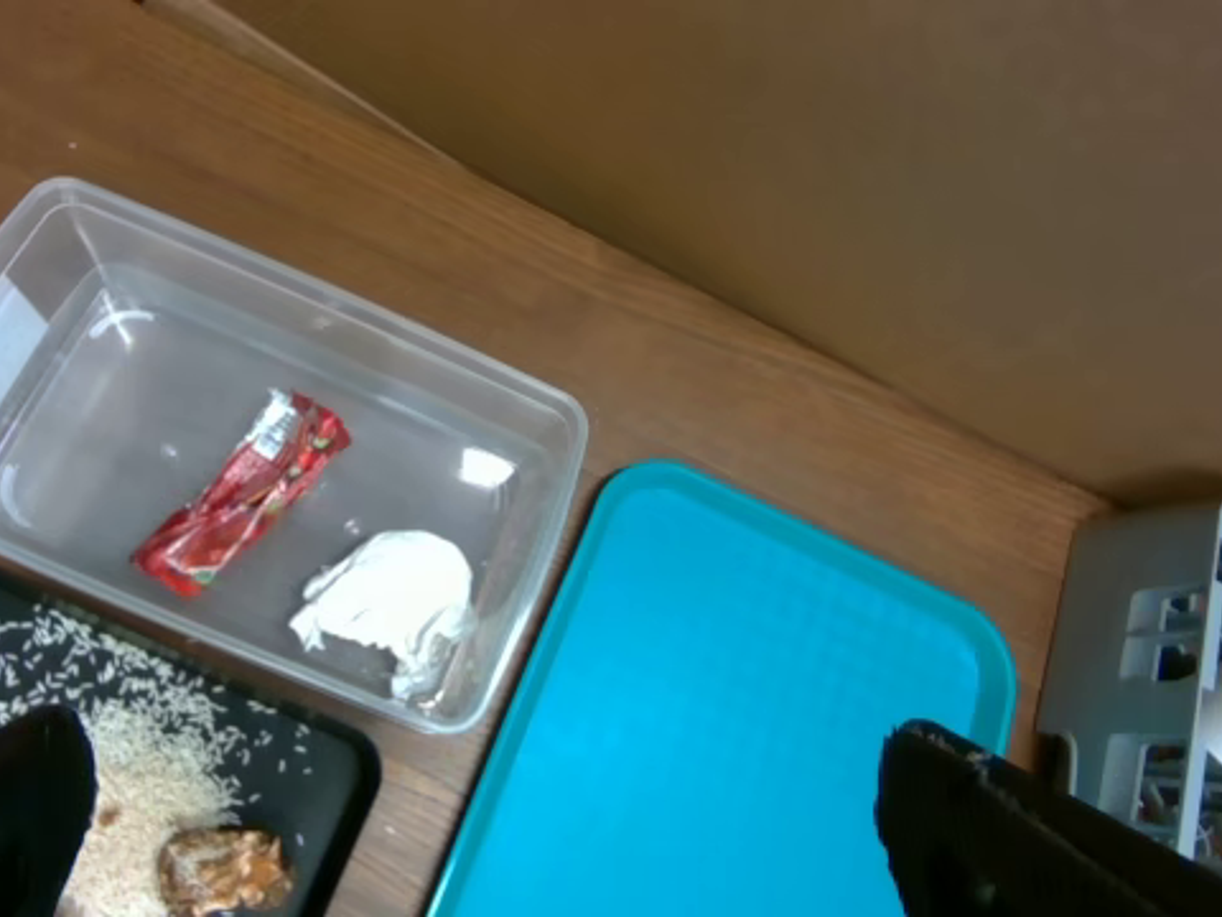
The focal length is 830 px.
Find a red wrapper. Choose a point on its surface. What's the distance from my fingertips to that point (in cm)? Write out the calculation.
Where the fingertips would meet: at (481, 753), depth ≈ 9.5 cm
Red wrapper: at (296, 436), depth ≈ 47.8 cm
Forward = object depth - fingertip depth = 47.8 - 9.5 = 38.3 cm
Right of the fingertips ≈ -11.1 cm
Down from the fingertips ≈ -4.8 cm
Distance = √(forward² + right² + down²) = √(38.3² + (-11.1)² + (-4.8)²) = 40.2 cm
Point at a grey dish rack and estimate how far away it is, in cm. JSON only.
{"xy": [1185, 574], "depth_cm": 50.9}
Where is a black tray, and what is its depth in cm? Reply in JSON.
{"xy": [309, 773], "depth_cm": 46.1}
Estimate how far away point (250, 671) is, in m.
0.466
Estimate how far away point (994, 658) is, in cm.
54.8
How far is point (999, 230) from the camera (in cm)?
44.5
